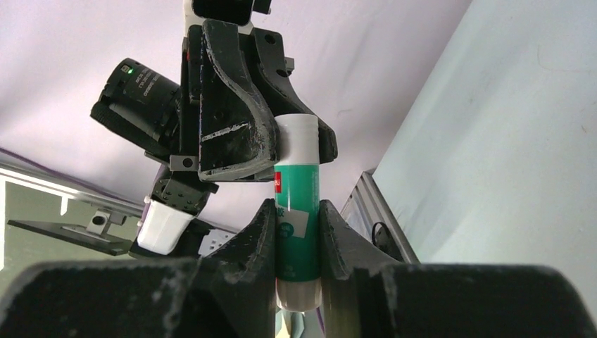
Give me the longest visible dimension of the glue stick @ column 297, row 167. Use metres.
~0.08 metres.
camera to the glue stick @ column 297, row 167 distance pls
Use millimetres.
~123 millimetres.
